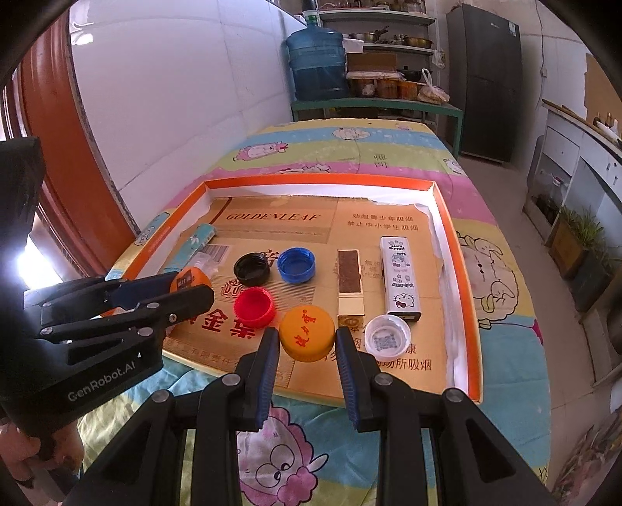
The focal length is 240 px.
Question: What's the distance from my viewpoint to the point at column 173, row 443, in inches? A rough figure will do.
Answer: 2 in

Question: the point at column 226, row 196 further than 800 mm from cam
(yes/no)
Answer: no

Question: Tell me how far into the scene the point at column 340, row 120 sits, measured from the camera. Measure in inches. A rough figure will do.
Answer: 23 in

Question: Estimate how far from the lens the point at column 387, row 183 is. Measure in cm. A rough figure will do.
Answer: 25 cm

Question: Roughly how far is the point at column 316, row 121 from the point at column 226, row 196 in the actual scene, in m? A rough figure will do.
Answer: 0.46 m

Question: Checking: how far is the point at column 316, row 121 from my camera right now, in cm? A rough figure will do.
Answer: 60 cm

